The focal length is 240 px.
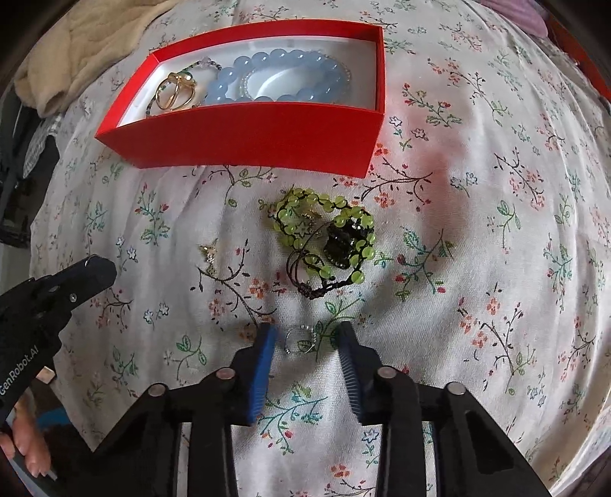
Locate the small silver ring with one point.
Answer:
(299, 338)

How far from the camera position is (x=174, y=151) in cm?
12.0

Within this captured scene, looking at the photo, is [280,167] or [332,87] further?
[280,167]

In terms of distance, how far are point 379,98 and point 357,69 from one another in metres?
0.05

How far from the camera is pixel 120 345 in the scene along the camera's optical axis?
0.418ft

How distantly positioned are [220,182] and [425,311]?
0.457ft

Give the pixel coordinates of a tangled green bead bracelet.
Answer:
[325, 237]

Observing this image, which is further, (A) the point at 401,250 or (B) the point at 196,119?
(A) the point at 401,250

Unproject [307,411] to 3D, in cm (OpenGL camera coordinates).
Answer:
(0.1, -7.7, -11.0)

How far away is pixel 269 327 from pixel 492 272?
4.93 inches

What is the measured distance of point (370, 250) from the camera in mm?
104

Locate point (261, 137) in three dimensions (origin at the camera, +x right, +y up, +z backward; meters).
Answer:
(-0.022, 0.065, -0.102)

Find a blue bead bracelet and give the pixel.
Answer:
(275, 77)

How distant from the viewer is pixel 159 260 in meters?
0.13

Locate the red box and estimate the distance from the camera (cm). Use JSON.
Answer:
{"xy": [244, 134], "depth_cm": 10.0}

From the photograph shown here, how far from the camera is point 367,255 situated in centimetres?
10.6

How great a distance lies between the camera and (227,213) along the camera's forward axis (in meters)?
0.13

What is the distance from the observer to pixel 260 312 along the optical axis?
12.2cm

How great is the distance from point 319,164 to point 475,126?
0.13 meters

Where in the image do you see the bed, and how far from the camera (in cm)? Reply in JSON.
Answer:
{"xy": [476, 237], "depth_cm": 10.4}

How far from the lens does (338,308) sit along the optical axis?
11.7cm
